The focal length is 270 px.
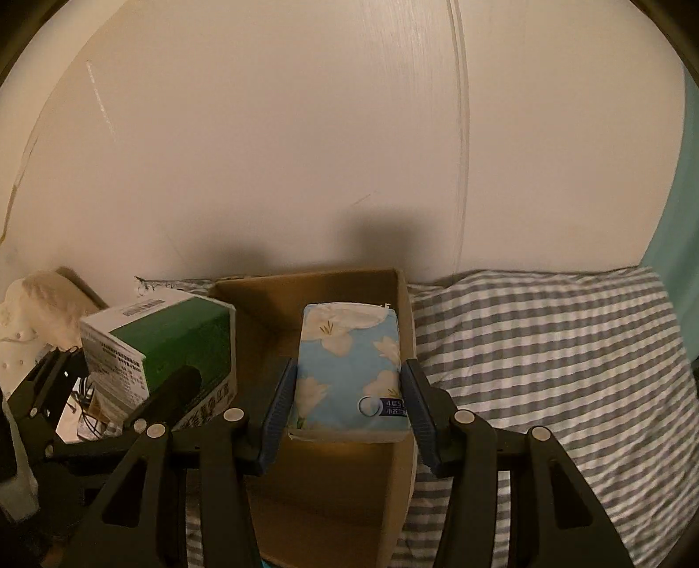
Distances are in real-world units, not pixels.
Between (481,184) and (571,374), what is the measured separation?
220 millimetres

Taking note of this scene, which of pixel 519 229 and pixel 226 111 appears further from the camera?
pixel 519 229

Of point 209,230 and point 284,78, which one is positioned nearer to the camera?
point 284,78

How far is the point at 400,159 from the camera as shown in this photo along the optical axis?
0.744 ft

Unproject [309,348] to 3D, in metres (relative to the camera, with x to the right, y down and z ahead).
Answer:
(-0.017, 0.028, 0.114)

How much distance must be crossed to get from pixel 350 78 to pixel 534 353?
30.8cm

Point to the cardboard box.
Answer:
(332, 492)

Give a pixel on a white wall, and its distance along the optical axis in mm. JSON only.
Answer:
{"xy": [305, 130], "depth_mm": 212}

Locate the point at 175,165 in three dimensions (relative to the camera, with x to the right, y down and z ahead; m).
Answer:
(-0.197, -0.135, 0.237)

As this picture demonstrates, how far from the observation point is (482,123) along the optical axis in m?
0.187

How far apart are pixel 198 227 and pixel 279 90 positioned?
0.659 feet

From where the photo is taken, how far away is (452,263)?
1.014ft

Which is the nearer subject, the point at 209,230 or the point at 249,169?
the point at 249,169

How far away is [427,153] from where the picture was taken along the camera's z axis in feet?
0.718

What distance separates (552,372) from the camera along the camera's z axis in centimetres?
20.7

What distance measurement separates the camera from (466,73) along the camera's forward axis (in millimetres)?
156

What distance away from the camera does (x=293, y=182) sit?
254 mm

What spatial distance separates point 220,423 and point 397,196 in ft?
0.804

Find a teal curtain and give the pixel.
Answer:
(684, 219)

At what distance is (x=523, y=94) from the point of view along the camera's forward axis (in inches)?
6.13
